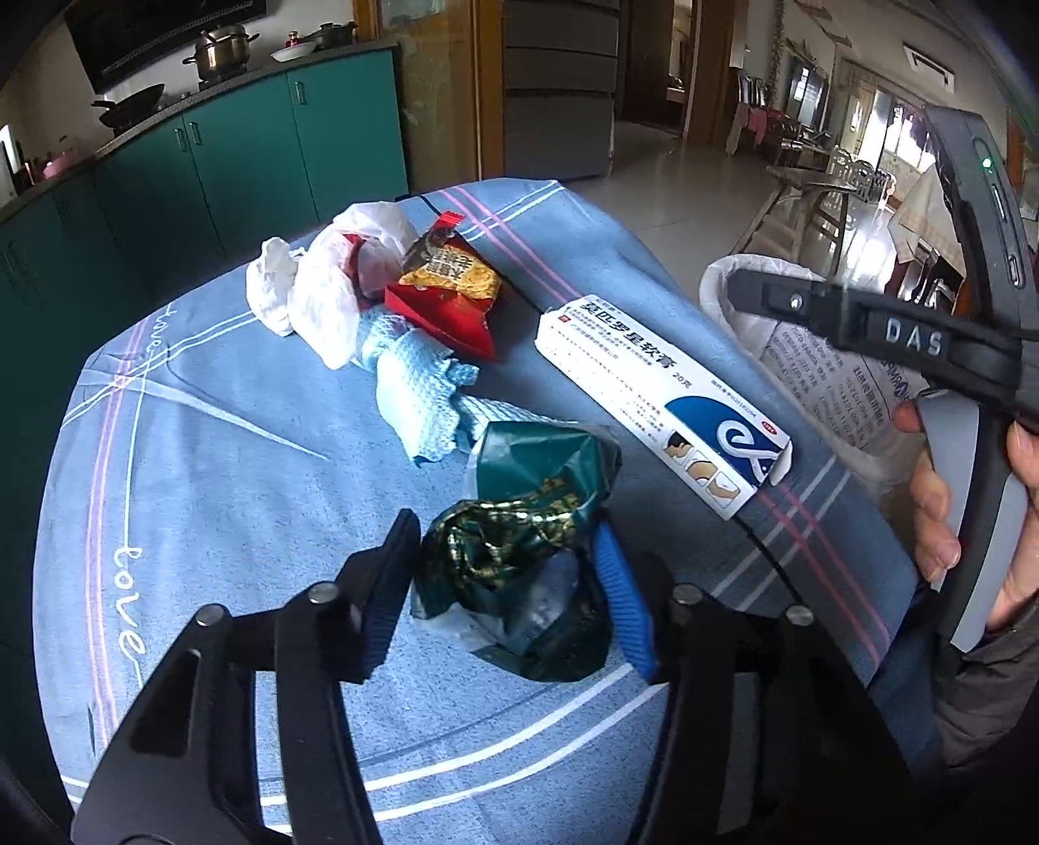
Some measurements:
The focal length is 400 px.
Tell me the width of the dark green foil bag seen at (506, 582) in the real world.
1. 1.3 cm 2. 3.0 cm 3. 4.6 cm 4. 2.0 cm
3. 4.6 cm
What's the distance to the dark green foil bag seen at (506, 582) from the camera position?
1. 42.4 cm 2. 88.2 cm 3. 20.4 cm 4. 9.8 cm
4. 9.8 cm
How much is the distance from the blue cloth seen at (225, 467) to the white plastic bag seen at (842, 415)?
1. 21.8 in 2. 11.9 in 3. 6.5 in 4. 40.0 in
1. 21.8 in
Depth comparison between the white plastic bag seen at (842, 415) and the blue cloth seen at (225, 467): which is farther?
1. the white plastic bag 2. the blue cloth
1. the white plastic bag
